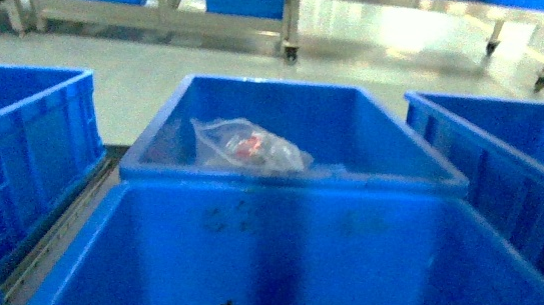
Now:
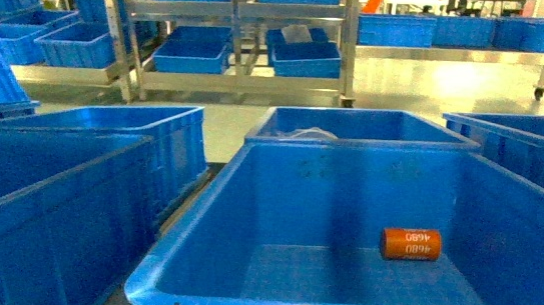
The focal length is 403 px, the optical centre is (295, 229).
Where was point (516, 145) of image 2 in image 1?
[505, 169]
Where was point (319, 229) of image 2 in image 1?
[240, 297]
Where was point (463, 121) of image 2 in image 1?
[431, 112]
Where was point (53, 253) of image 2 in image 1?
out of view
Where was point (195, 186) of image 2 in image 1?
[83, 186]
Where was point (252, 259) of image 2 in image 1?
out of view
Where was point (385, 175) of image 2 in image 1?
[335, 229]
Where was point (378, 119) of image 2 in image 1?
[326, 98]
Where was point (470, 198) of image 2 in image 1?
[455, 272]
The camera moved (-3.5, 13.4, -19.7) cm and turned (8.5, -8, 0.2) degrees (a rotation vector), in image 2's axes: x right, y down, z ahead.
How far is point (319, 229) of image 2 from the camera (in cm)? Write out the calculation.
In image 1: (240, 297)
Lens distortion: small
Without the rotation = (240, 297) rotated by (-8.5, 8, -0.2) degrees = (296, 360)
Disparity in y = 360 - 229 = 131 px
Pixels from centre = 360 - 229 = 131 px
Depth = (focal length · move down - pixels from centre · move ahead) / disparity = (403 · 13.4 - 131 · (-19.7)) / 131 = (5400.2 - (-2580.7)) / 131 = 7980.9 / 131 = 60.9 cm
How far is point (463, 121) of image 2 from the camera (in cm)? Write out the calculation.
In image 1: (431, 112)
Lens distortion: small
Without the rotation = (431, 112) rotated by (-8.5, 8, -0.2) degrees = (491, 169)
Disparity in y = 169 - 121 = 48 px
Pixels from centre = 169 - 229 = -60 px
Depth = (focal length · move down - pixels from centre · move ahead) / disparity = (403 · 13.4 - (-60) · (-19.7)) / 48 = (5400.2 - 1182) / 48 = 4218.2 / 48 = 87.9 cm
